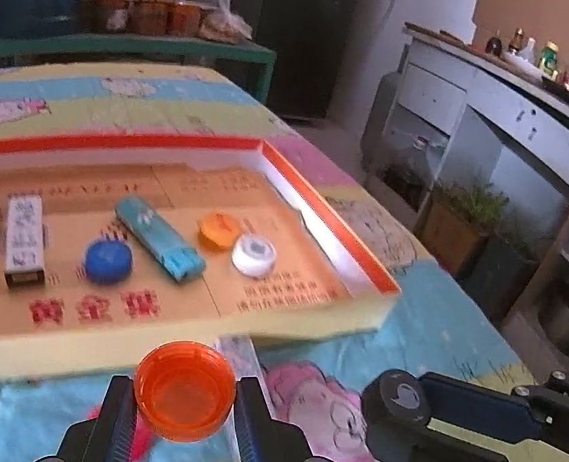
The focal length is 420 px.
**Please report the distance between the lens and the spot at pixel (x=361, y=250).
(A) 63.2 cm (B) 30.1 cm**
B

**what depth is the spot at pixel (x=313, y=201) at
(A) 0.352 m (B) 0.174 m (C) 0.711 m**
A

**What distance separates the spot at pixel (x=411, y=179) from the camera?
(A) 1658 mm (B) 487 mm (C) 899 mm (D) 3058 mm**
A

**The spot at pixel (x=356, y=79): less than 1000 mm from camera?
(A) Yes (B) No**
B

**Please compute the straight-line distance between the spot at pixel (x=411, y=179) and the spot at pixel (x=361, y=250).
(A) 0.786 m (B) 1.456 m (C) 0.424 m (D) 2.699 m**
B

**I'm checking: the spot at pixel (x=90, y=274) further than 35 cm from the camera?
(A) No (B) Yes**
A

